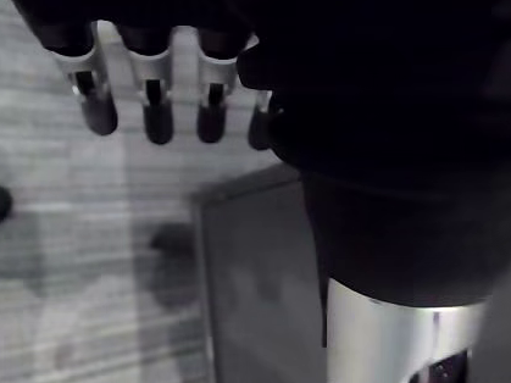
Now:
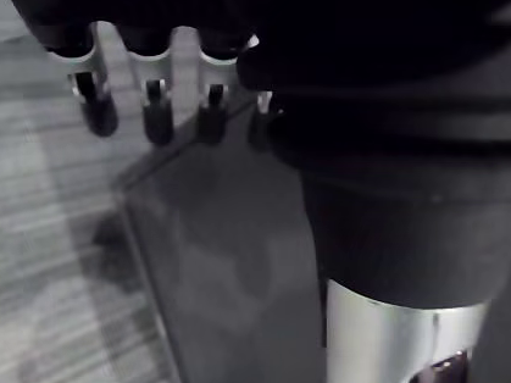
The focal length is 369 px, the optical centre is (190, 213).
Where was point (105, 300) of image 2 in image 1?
[148, 304]
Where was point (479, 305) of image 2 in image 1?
on the gripper
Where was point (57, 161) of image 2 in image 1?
[135, 162]
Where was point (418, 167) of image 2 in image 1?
on the gripper
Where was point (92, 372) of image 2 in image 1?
[122, 371]
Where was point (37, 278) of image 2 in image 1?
[92, 268]
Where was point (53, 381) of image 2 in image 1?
[84, 370]
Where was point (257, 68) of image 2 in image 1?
on the gripper
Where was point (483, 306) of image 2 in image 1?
on the gripper
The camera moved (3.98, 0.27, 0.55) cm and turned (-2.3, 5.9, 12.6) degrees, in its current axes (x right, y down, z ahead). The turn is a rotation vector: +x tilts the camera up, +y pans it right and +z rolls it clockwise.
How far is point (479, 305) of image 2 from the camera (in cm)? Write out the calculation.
Same point in image 1: it moves with the camera, so can't triangulate
Depth by eye: about 5.4 cm
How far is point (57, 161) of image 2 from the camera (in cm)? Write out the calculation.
Same point in image 1: (135, 162)
Lens distortion: small
Corrected for the turn = (135, 162) rotated by (2.3, -5.9, -12.6) degrees = (83, 163)
Parallax in x = 83 - 57 = 26 px
Pixels from centre = 83 - 190 = -107 px
Depth = (focal length * move right - pixels from centre * move ahead) / parallax = (369 * 3.98 - (-107) * 0.55) / 26 = (1468.62 - (-58.85)) / 26 = 1527.47 / 26 = 58.7 cm
